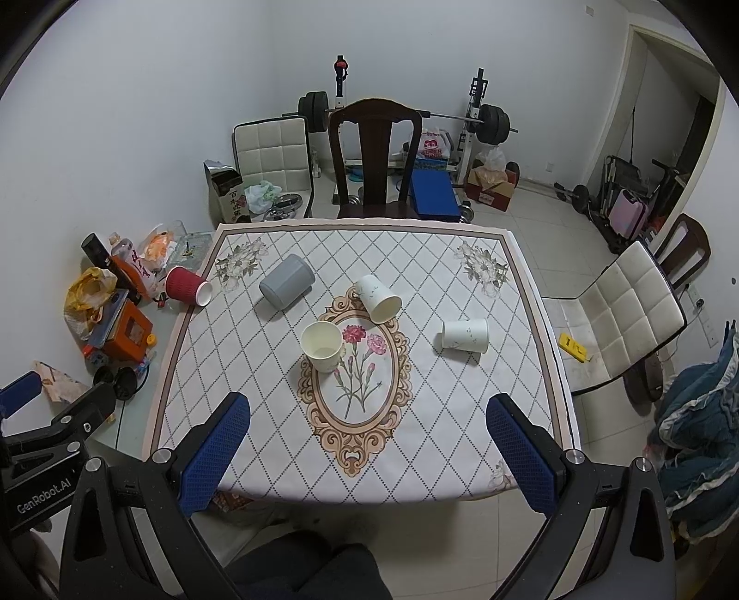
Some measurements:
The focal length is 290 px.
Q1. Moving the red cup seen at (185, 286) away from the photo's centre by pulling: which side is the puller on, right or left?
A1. left

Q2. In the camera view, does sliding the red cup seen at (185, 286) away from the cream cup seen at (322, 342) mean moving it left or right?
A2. left

